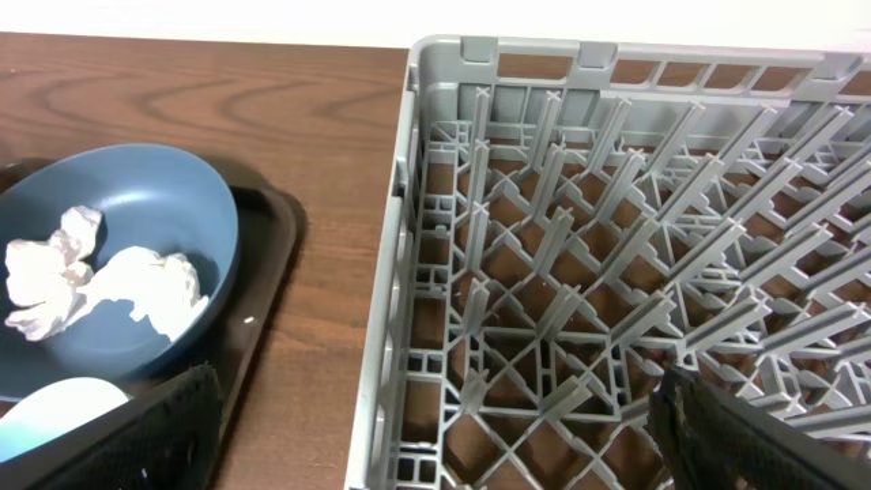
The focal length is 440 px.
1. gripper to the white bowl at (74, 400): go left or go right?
Easy: left.
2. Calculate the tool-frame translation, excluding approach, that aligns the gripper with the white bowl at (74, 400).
It's 189 millimetres left and 101 millimetres down in the gripper's frame.
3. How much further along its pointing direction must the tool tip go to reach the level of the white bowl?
102 millimetres forward.
